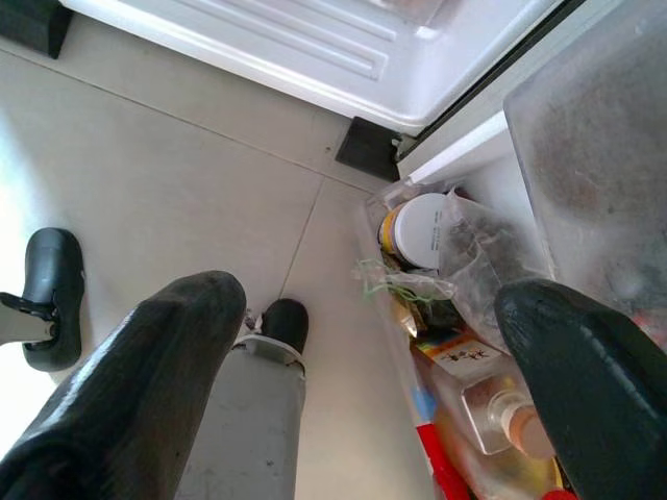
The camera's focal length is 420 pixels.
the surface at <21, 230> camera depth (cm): 60.1
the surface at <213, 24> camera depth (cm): 54.6
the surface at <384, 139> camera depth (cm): 60.6
